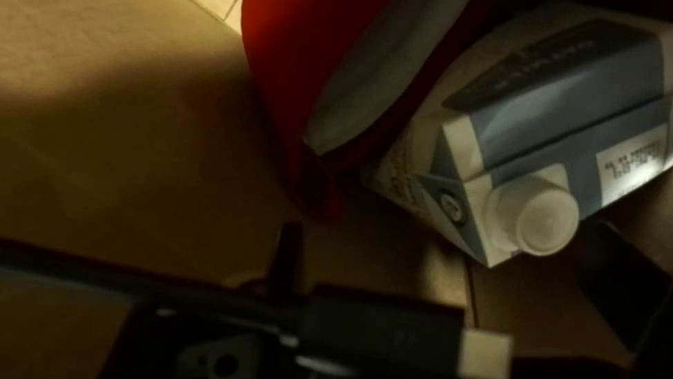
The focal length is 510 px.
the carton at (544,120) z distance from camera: 18.2 cm
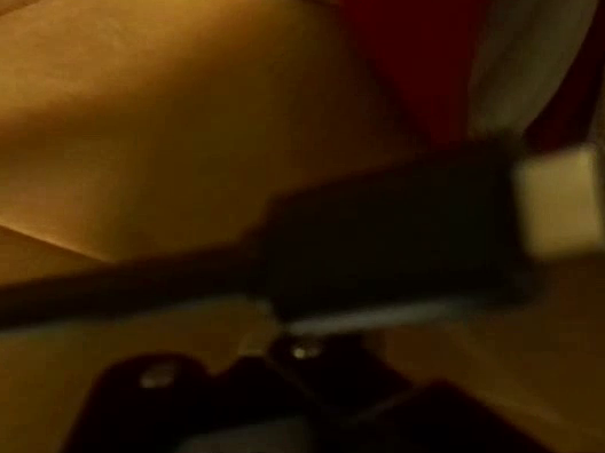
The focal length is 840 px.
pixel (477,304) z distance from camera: 9.4 cm
